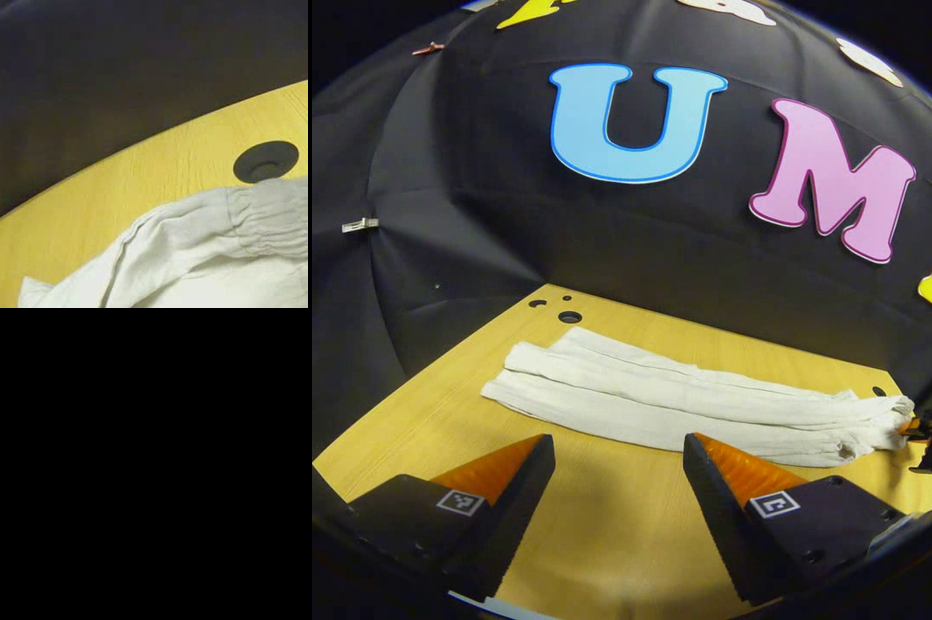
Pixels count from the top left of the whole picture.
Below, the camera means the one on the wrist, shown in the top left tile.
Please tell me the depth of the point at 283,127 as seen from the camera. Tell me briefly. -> 0.300 metres or so.
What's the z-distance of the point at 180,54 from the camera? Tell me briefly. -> Looks like 0.346 metres.
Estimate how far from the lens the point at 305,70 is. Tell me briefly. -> Somewhere near 0.354 metres.
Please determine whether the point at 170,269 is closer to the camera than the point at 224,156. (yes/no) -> yes
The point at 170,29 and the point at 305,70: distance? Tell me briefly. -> Roughly 0.164 metres in a straight line.
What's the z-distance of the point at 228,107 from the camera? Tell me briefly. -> Approximately 0.387 metres.
